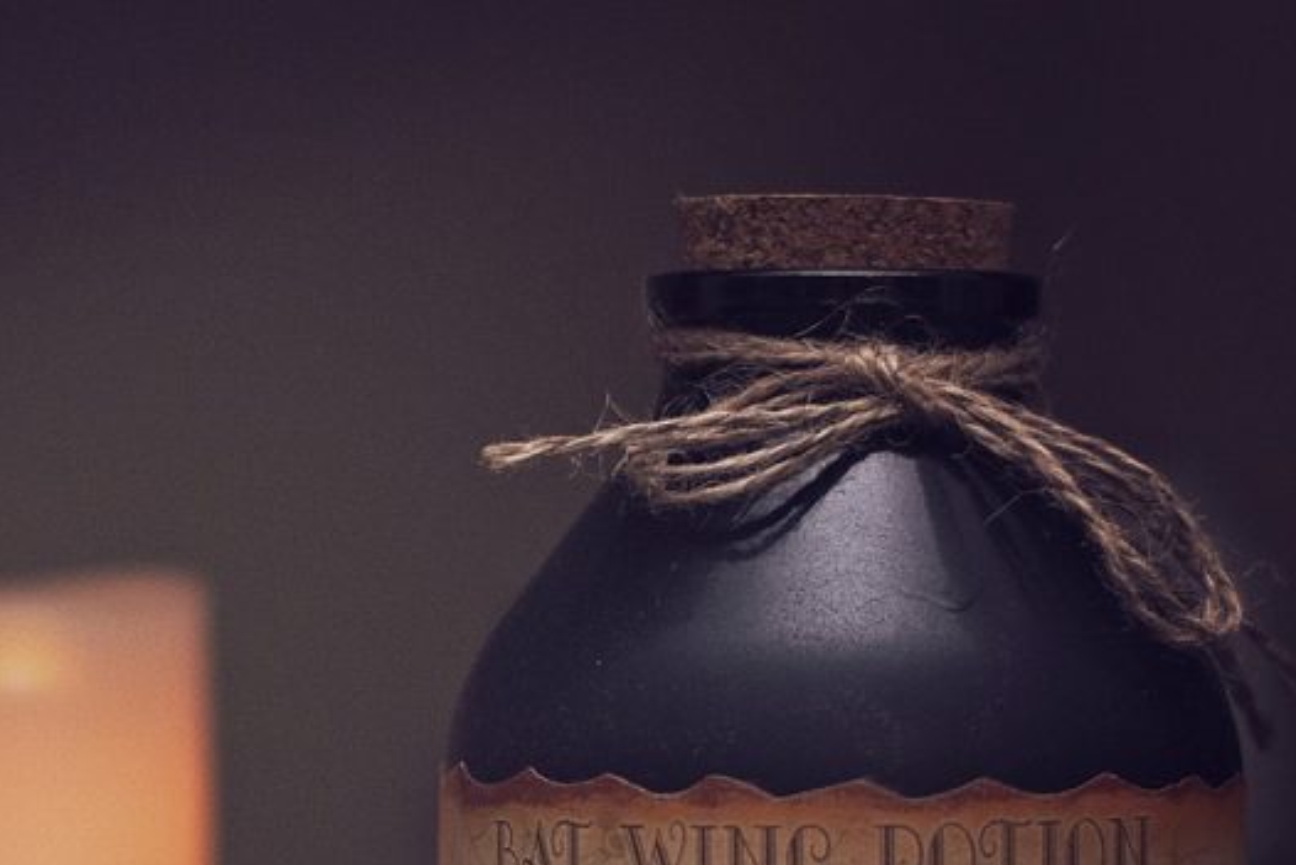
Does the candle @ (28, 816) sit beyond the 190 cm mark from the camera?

no

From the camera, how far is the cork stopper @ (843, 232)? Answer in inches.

26.4 in

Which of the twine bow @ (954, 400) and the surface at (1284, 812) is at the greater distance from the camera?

the surface at (1284, 812)

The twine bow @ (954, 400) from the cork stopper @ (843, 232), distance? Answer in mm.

26 mm

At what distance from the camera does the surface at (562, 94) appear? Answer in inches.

40.6 in

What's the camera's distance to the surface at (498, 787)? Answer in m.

0.678 m

